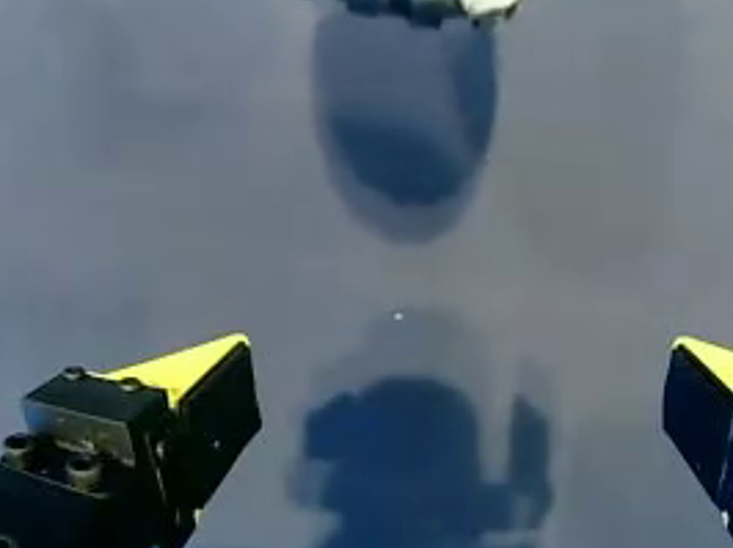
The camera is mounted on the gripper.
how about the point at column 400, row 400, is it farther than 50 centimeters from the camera No.
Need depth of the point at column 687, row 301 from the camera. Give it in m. 0.296 meters.
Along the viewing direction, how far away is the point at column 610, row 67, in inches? 12.6 inches.
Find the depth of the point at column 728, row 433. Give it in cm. 7.8 centimeters.
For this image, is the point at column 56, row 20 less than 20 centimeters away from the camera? No.
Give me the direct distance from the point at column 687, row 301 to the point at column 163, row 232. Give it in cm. 30.7 centimeters.
